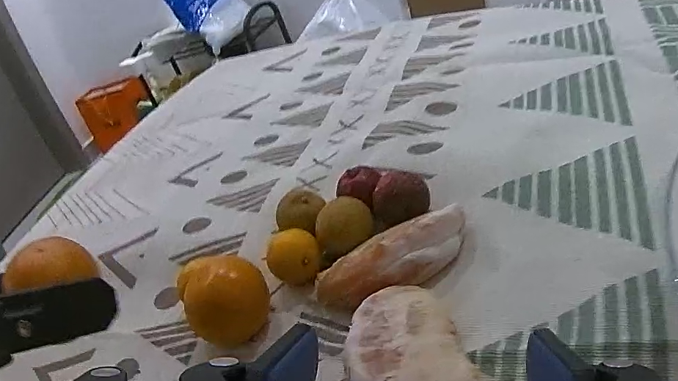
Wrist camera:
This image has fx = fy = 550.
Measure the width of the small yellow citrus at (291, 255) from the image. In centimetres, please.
2.5
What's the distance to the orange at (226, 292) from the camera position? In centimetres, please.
21.1
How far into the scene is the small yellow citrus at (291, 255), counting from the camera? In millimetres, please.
235
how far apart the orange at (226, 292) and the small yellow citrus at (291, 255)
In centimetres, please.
3.5
